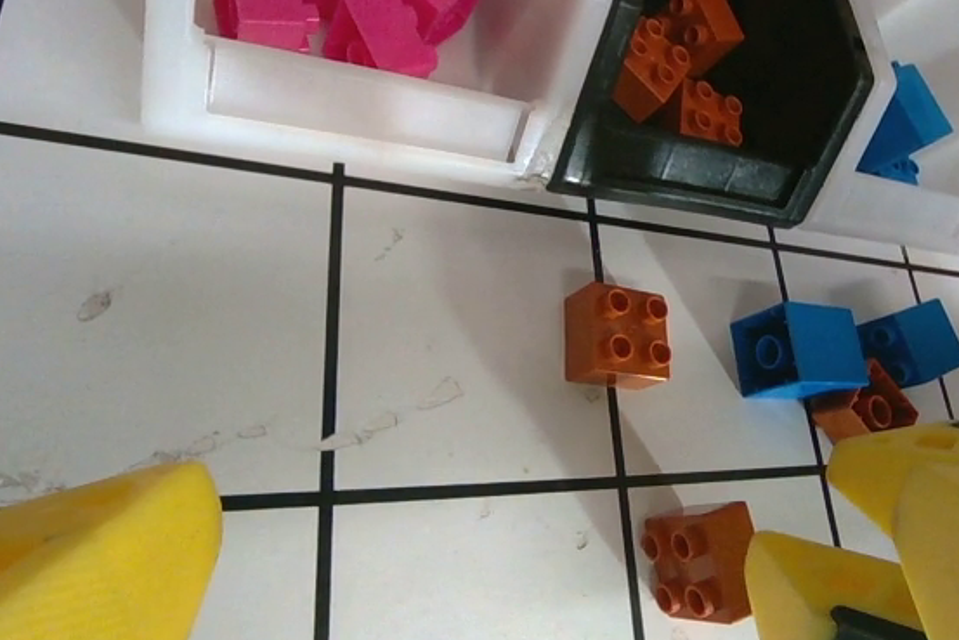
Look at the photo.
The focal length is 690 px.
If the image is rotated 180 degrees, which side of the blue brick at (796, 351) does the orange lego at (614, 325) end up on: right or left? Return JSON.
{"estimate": "right"}
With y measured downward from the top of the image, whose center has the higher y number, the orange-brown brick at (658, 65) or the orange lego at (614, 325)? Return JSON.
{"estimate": "the orange lego"}
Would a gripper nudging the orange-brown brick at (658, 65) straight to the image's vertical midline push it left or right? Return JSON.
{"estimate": "left"}
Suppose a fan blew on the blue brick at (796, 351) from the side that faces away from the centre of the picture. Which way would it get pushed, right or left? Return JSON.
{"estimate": "left"}
